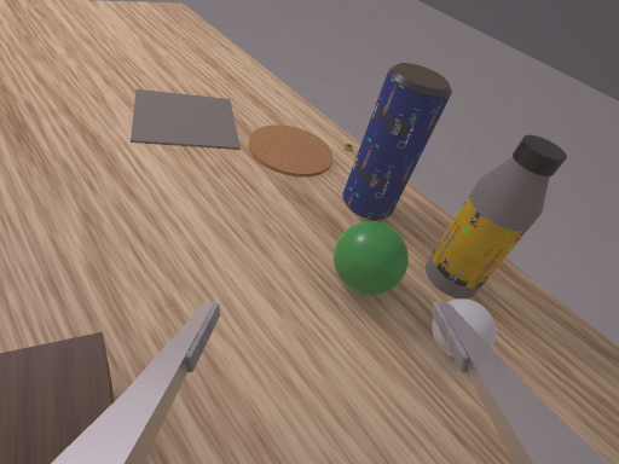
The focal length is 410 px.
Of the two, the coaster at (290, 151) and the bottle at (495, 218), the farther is the coaster.
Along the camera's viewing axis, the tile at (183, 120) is 439 millimeters out.
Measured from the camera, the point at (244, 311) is 286 millimeters away.
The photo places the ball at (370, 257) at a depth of 286 millimeters.
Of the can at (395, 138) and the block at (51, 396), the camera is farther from the can.
